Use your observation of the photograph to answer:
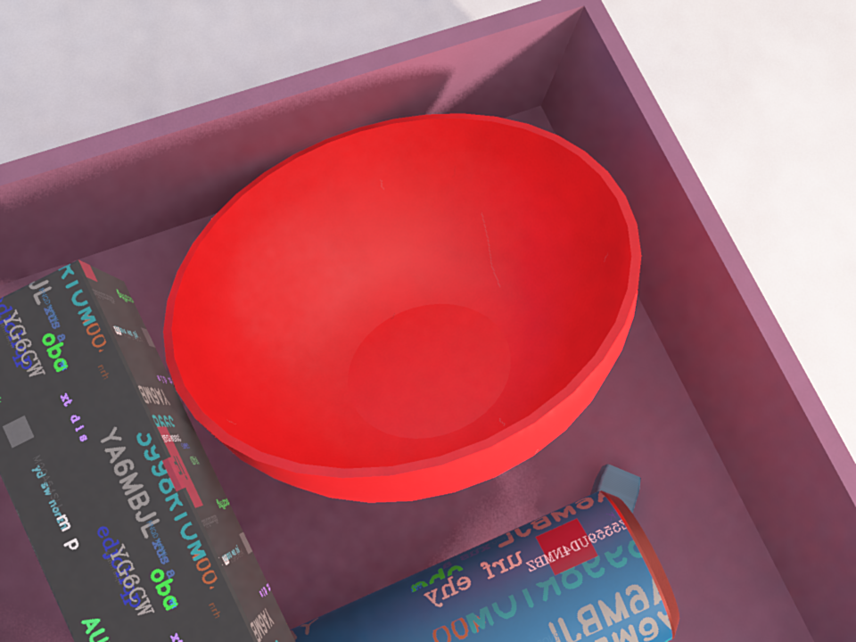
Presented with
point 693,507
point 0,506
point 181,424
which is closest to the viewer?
point 181,424

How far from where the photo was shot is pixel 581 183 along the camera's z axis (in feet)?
1.013

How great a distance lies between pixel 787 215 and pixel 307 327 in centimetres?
22.9

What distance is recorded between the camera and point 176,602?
0.227 metres

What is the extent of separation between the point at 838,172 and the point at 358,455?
0.271 metres

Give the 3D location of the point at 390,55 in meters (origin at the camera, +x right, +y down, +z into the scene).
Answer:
(-0.014, -0.097, 0.311)

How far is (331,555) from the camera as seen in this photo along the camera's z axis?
1.070 ft

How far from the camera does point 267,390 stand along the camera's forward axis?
319 millimetres

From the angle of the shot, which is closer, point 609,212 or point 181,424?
point 181,424

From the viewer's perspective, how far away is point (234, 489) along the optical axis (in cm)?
33.0

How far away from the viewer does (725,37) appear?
1.385 feet

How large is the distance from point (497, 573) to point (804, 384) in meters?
0.123

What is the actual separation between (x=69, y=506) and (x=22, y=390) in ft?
0.114

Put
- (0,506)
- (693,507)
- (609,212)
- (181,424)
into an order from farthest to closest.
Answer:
1. (693,507)
2. (0,506)
3. (609,212)
4. (181,424)

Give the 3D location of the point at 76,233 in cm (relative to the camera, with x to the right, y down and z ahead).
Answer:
(-13.7, -3.4, 33.0)

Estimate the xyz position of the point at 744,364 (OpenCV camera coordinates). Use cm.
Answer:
(11.6, 1.6, 31.1)

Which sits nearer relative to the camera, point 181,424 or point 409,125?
point 181,424

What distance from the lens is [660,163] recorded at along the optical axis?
31.6 cm

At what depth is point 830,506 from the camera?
0.293 m

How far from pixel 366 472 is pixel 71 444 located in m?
0.081

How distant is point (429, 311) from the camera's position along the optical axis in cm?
34.9

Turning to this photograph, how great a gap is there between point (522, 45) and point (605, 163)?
0.060m
